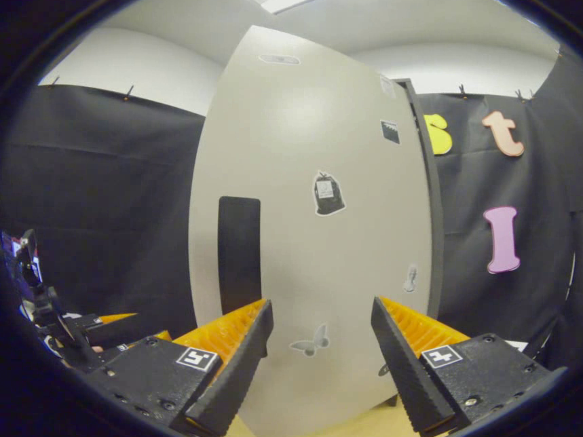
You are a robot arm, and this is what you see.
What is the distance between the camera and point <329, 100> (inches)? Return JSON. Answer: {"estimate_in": 9.8}
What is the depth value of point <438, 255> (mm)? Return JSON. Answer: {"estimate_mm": 313}
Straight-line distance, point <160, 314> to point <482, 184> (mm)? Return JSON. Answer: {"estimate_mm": 1434}
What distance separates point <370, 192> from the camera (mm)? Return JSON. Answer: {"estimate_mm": 264}
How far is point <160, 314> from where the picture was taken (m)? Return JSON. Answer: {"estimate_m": 0.681}
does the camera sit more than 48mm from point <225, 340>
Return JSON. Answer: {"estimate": true}
